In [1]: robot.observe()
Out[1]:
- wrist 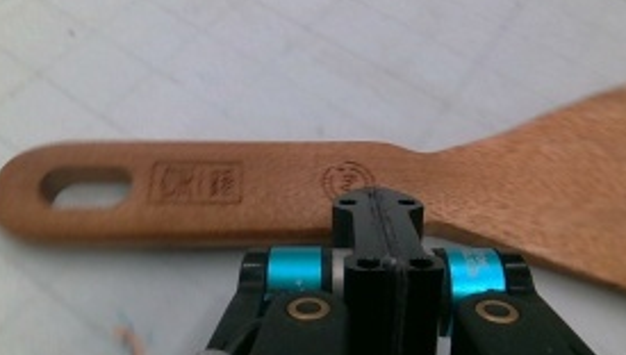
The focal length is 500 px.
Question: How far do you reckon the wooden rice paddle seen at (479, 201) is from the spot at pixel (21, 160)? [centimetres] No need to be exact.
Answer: 10 centimeters

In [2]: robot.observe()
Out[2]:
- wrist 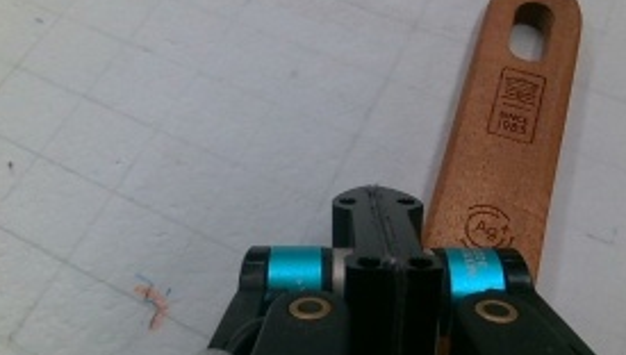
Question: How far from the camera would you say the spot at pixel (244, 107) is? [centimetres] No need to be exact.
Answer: 13 centimeters

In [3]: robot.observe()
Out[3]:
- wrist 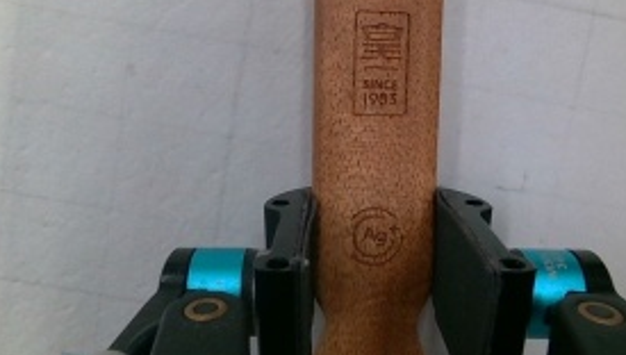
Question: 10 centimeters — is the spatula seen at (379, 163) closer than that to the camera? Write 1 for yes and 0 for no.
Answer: 1

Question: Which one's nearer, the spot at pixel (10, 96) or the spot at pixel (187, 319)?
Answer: the spot at pixel (187, 319)

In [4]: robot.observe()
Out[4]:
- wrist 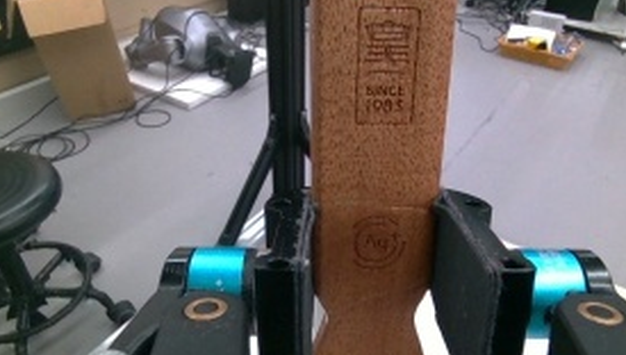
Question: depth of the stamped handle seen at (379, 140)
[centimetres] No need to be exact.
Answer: 9 centimeters

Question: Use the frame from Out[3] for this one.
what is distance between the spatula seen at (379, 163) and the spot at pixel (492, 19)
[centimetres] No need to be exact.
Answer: 5 centimeters

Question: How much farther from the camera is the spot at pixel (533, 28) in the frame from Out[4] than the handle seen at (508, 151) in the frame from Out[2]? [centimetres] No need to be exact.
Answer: 276 centimeters

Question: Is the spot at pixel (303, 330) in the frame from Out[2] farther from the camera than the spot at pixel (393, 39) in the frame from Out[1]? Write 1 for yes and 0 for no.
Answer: 0

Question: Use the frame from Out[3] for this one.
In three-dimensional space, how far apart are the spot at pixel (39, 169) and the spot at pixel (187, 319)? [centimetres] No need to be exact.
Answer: 6 centimeters

